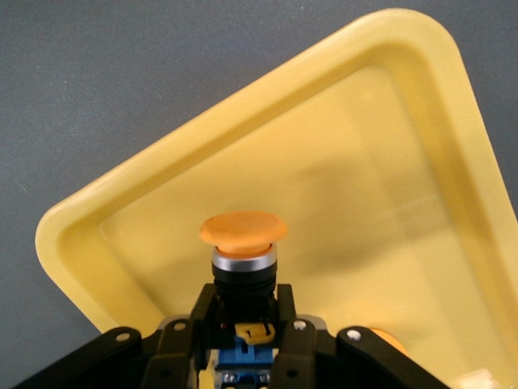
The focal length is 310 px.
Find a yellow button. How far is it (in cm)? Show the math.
Pixel: (242, 228)
Endpoints: (199, 234), (286, 234)
Size in pixels = 286 - 199 = 87 px
Physical size: about 4.0 cm
Distance from the camera = focal length * physical size / size in pixels = 310 * 4.0 / 87 = 14.3 cm
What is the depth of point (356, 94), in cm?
18.2
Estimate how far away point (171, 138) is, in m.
0.17
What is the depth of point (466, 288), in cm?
22.4
